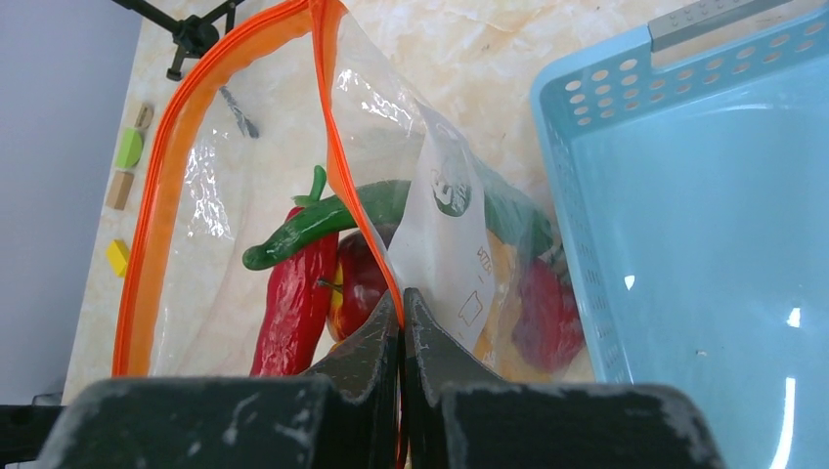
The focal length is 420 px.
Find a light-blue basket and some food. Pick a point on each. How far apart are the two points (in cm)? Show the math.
Light-blue basket: at (686, 144), depth ≈ 27.1 cm
Food: at (297, 302), depth ≈ 18.4 cm
Difference across the image ≈ 24.3 cm
Depth difference = 27.1 - 18.4 = 8.7 cm
Straight-line distance = √(difference across the image² + depth difference²) = √(24.3² + 8.7²) = 25.8 cm
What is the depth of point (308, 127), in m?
0.432
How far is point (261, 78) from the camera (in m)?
0.476
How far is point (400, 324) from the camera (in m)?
0.110
